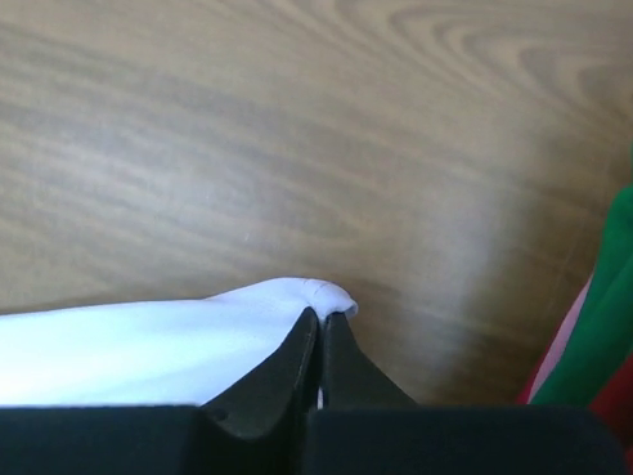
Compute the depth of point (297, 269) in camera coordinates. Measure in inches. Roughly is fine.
Close to 7 inches.
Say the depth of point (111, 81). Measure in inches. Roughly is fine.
Point (111, 81) sits about 7 inches away.
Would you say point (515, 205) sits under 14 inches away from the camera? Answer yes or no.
Yes
